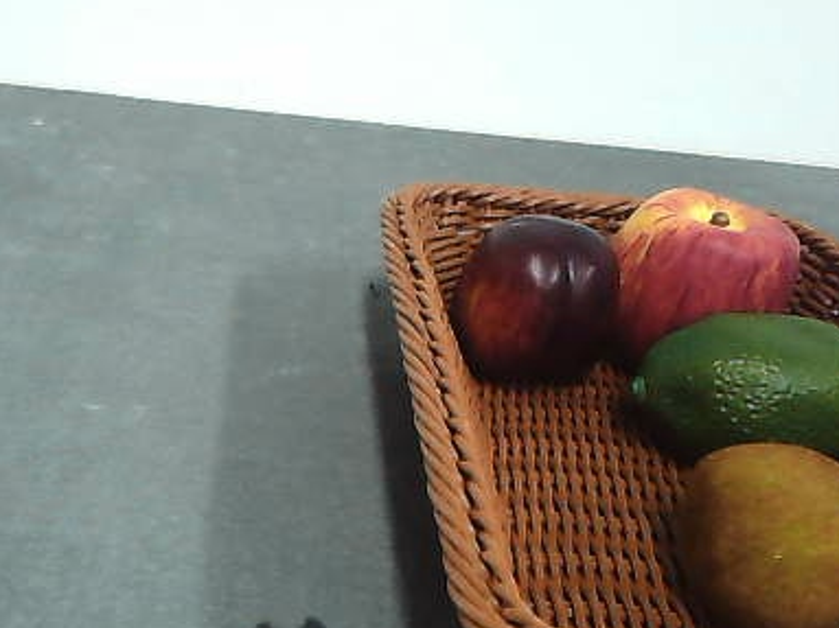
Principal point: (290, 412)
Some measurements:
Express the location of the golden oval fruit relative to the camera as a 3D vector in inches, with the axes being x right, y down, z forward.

(5.1, 1.4, 10.0)

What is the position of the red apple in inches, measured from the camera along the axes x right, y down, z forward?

(6.0, -2.1, 14.4)

